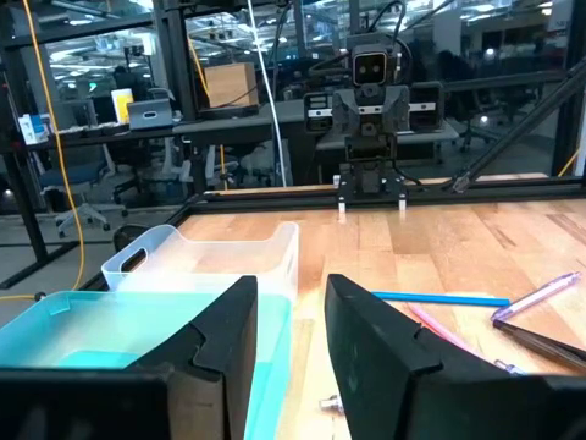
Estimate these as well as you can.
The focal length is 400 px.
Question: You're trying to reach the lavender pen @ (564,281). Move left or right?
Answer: right

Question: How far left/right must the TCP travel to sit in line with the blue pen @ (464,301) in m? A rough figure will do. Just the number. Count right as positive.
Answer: 0.21

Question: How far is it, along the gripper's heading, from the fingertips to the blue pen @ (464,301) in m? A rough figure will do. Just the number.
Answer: 0.26

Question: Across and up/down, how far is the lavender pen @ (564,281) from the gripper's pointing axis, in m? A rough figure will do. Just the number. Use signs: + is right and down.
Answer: [0.32, 0.14]

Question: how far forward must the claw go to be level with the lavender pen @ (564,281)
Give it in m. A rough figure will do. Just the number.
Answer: 0.28

